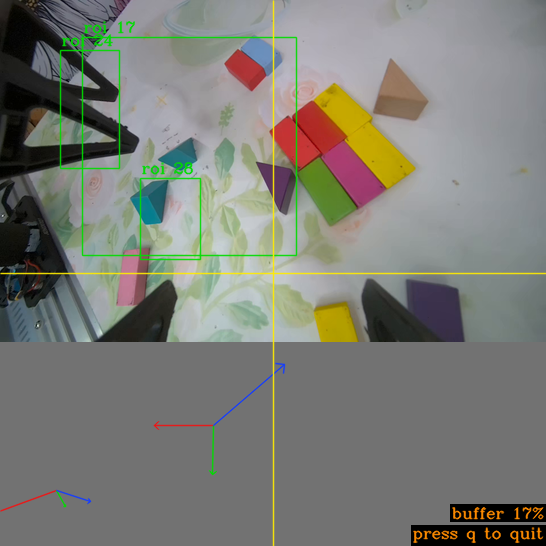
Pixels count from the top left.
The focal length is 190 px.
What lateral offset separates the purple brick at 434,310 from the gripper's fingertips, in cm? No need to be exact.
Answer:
right: 12
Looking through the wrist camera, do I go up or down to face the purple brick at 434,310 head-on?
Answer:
down
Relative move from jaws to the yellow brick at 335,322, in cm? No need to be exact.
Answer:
right: 6, down: 8 and forward: 3
